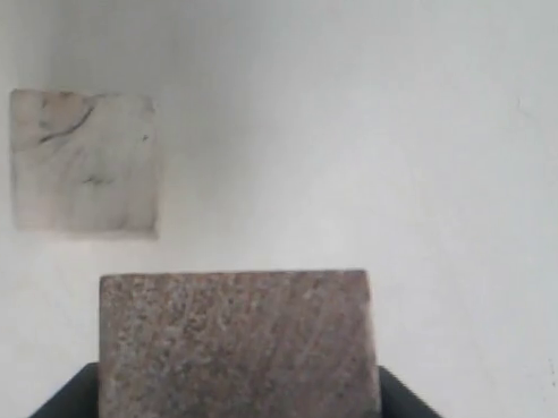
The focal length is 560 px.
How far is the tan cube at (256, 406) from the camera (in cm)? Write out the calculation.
Physical size ~ 4.6 cm
Edge pixels: (99, 406), (380, 406)
Size in pixels = 380 - 99 = 281 px
Depth = focal length * physical size / size in pixels = 560 * 4.6 / 281 = 9.2 cm
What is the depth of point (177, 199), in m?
0.194
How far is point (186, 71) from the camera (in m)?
0.197
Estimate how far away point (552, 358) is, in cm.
20.5
